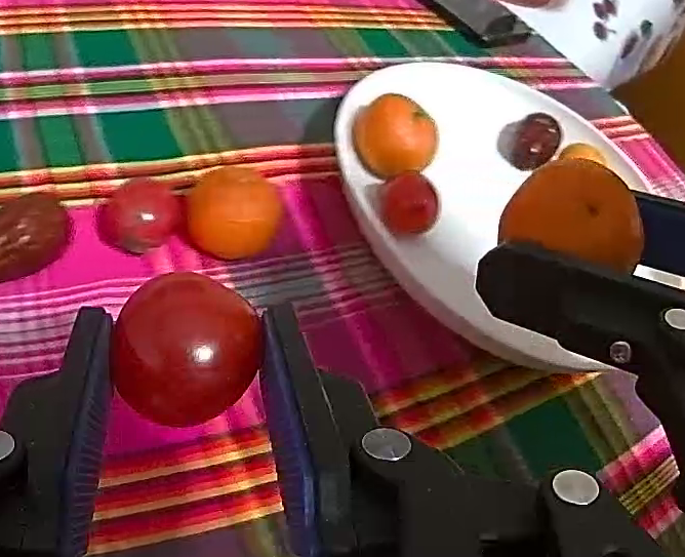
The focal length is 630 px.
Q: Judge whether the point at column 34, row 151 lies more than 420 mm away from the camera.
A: no
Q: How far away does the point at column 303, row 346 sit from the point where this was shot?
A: approx. 108 mm
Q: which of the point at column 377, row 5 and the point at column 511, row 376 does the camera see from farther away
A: the point at column 377, row 5
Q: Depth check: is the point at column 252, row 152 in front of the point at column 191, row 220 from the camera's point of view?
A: no
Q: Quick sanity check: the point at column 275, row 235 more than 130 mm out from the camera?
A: yes
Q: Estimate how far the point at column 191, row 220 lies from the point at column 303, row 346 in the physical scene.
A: approx. 132 mm
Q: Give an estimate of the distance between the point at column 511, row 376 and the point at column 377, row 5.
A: approx. 303 mm
